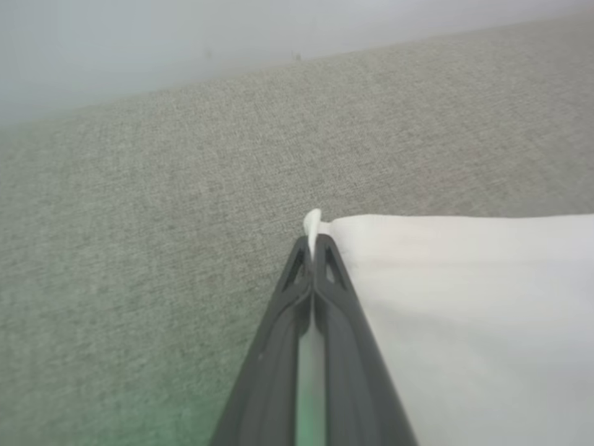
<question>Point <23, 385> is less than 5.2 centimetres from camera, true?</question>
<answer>no</answer>
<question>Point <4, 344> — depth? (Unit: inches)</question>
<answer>roughly 2.9 inches</answer>
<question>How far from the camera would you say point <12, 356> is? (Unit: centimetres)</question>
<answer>roughly 7.4 centimetres</answer>
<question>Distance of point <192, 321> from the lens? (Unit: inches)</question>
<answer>roughly 3.1 inches</answer>
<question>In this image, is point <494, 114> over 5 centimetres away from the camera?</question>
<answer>yes</answer>
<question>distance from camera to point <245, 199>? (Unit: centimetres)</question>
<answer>roughly 10.0 centimetres</answer>
